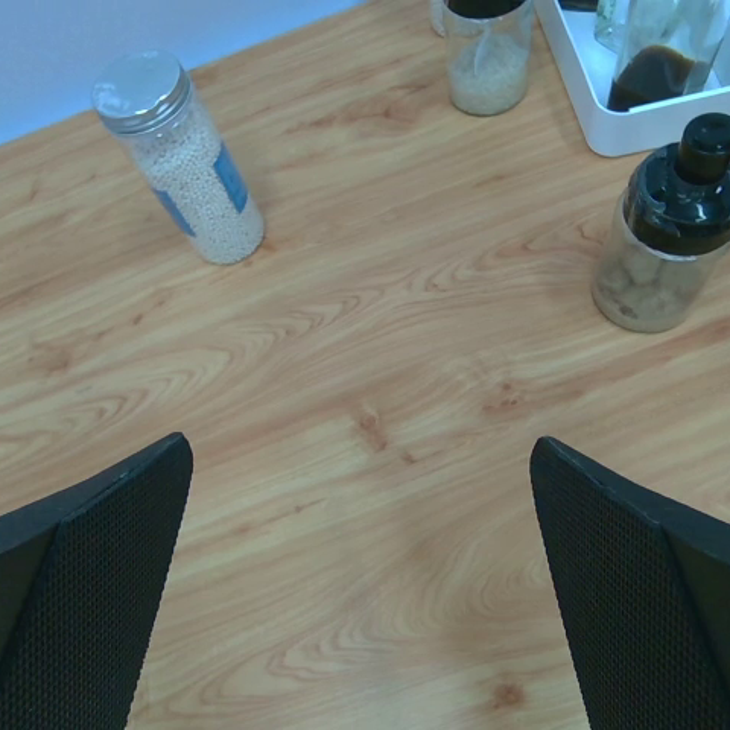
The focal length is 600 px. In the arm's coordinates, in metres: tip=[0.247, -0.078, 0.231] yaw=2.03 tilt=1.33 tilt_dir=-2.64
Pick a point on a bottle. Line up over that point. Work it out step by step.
Bottle: at (683, 206)
Where the gripper would land: (440, 573)
Offset right in the picture ≈ 0.138 m
Offset up in the picture ≈ 0.153 m
Picture right, in the arm's axes = (cos(yaw), sin(yaw)) = (cos(2.03), sin(2.03)) = (-0.443, 0.896)
Picture up, in the arm's axes = (-sin(yaw), cos(yaw)) = (-0.896, -0.443)
Move = offset right × picture right + offset up × picture up = 0.138 × (-0.443, 0.896) + 0.153 × (-0.896, -0.443) = (-0.198, 0.056) m
Target = tip + move = (0.247, -0.078) + (-0.198, 0.056) = (0.049, -0.022) m
Length of the move = √((-0.198)² + 0.056²) = 0.206 m
Lined up already (within 0.02 m)? 0.206 ≥ 0.02, so no
